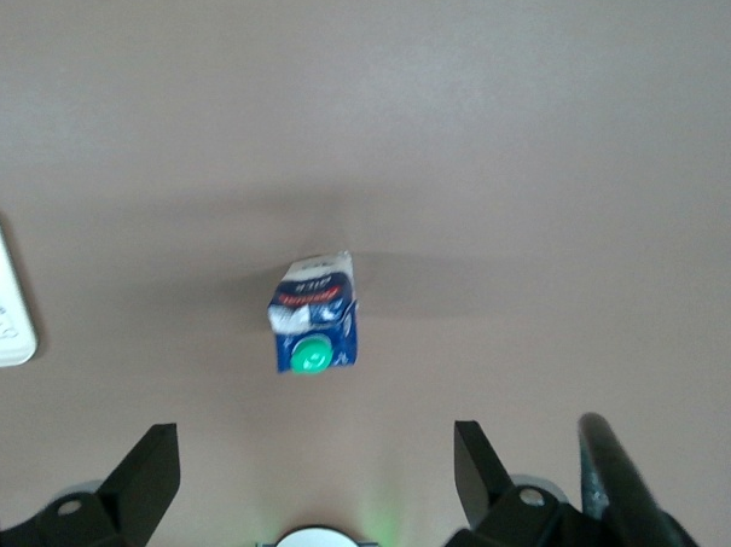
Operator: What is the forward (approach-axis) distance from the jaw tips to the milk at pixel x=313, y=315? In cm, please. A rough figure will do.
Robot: approx. 23 centimetres
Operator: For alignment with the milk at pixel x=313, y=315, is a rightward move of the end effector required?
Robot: no
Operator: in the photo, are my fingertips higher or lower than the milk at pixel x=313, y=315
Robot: lower
